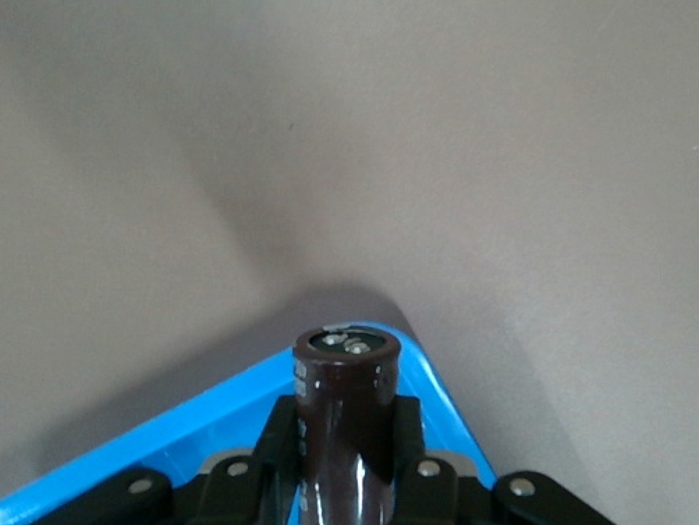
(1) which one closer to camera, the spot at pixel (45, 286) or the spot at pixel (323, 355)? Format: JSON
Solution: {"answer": "spot at pixel (323, 355)"}
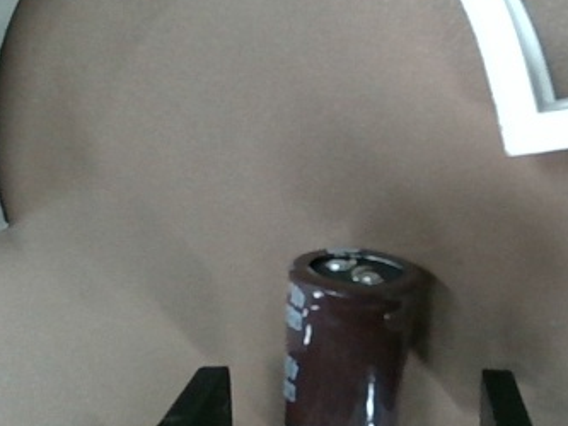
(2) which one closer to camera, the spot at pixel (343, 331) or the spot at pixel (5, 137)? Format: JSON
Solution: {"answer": "spot at pixel (343, 331)"}
